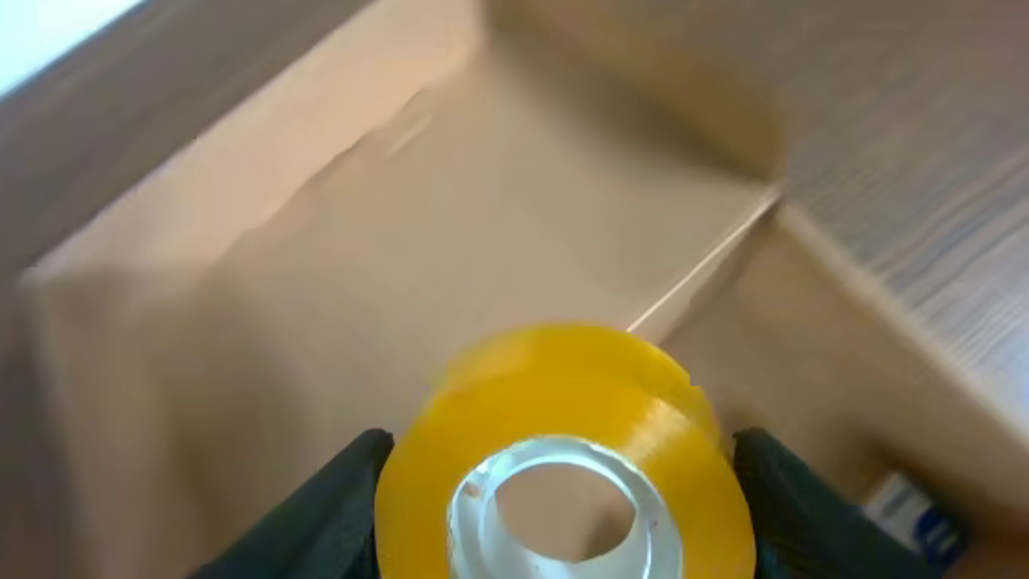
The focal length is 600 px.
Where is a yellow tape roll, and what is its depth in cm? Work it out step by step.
Location: (590, 412)
Opposite edges: (395, 450), (727, 450)
Size in the image = 727 - 395 = 332 px
Physical size ≈ 4.5 cm
Depth = focal length × physical size / size in the image = 600 × 4.5 / 332 = 8.1 cm
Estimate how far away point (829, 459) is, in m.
0.248
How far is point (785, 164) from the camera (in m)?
0.289
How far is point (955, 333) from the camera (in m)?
0.259
